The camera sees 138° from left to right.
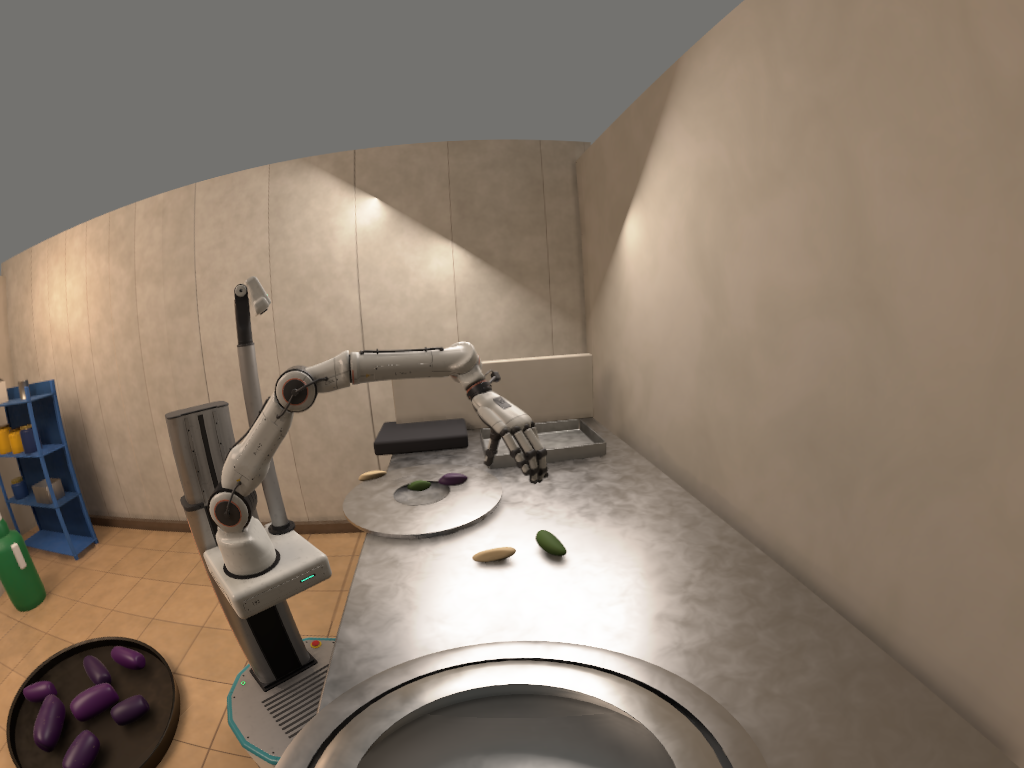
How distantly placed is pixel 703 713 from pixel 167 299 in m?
3.410

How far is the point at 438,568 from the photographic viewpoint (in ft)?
3.317

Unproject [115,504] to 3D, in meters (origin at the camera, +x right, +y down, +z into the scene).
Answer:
(-3.382, 1.028, 2.401)

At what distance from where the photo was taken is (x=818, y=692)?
46.2cm

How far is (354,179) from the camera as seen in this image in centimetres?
234.2

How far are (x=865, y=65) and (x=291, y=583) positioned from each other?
6.002 ft

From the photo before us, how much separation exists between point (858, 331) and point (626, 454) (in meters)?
1.115

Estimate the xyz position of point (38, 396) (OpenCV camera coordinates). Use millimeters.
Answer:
(-3534, 93, 1741)

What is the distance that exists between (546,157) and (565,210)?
38.3cm

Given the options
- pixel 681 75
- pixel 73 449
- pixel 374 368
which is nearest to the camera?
pixel 374 368

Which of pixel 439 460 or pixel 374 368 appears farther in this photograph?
pixel 439 460

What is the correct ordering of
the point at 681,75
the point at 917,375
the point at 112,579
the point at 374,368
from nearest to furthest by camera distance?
1. the point at 917,375
2. the point at 374,368
3. the point at 681,75
4. the point at 112,579

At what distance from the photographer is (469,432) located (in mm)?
2174

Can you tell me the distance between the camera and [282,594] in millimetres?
875

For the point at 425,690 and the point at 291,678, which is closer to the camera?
the point at 425,690

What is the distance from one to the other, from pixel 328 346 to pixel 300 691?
1.985 m

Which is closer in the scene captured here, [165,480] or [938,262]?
[938,262]

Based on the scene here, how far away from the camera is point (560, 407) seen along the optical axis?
7.418 feet

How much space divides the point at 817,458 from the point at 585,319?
196.2 cm

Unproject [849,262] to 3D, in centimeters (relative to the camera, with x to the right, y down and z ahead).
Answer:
(77.0, -27.7, 72.9)

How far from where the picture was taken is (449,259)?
99.66 inches

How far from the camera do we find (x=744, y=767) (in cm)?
32.5

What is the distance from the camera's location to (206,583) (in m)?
1.947
